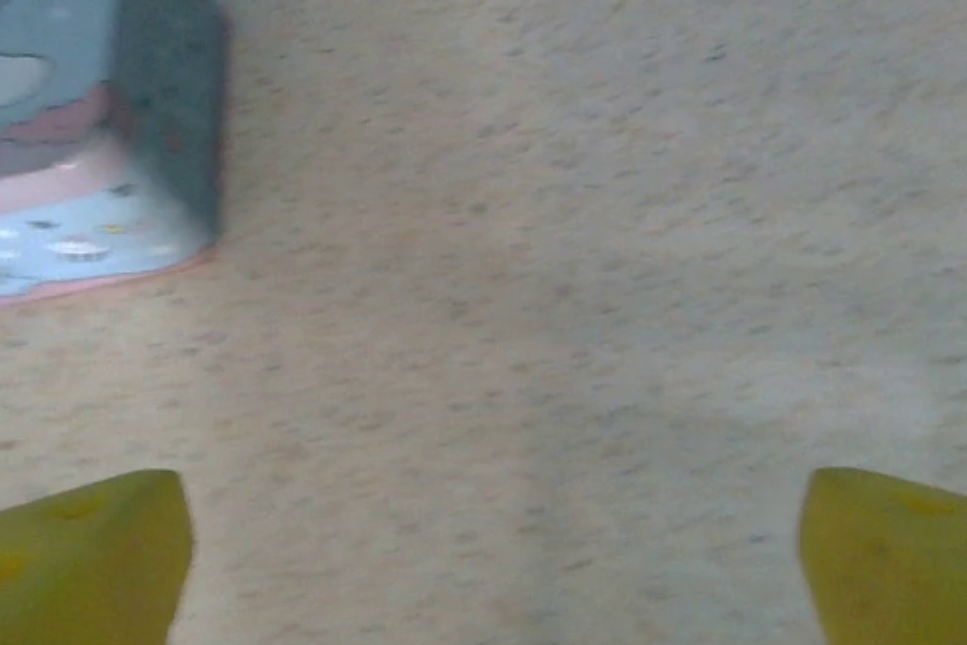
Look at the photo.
- What horizontal-and-vertical displacement aligns the gripper with the tin located at [22, 108]? (Unit: cm)
- Left 13.7cm / up 0.7cm.
- Project the fingertip-to-tin located at [22, 108] vector onto the approach axis: how long is it? (Unit: cm)
- 14.2cm.
